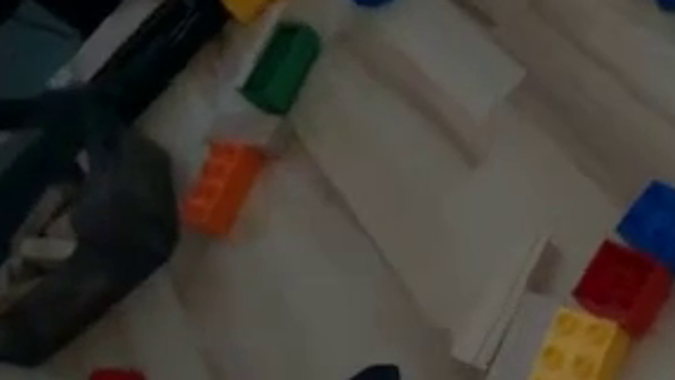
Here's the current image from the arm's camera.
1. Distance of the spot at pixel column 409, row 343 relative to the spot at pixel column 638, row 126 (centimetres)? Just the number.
16.8
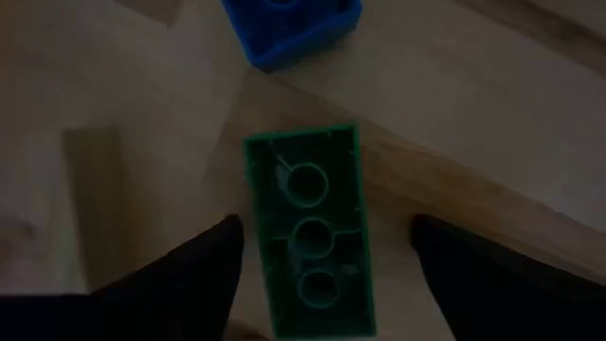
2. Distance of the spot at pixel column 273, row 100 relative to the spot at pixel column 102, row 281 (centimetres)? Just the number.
8.6
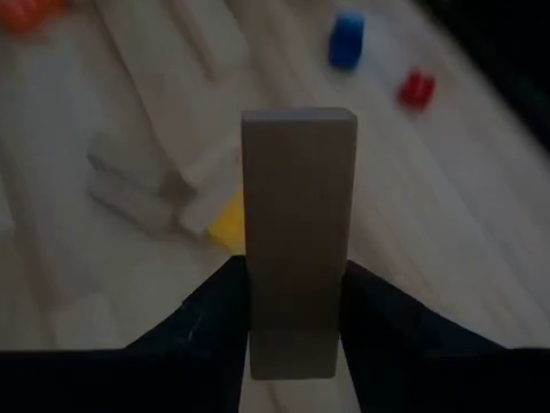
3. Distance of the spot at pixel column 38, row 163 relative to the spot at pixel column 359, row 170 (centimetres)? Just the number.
30.1
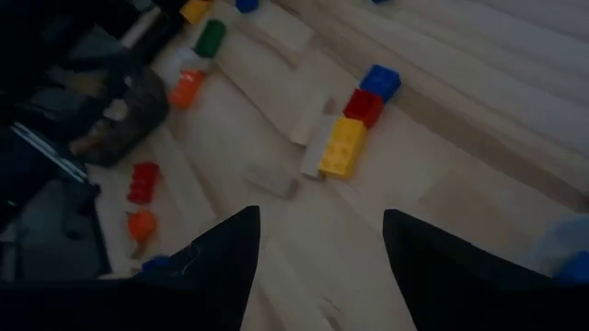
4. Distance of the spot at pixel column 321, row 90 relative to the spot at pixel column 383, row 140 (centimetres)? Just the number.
11.1
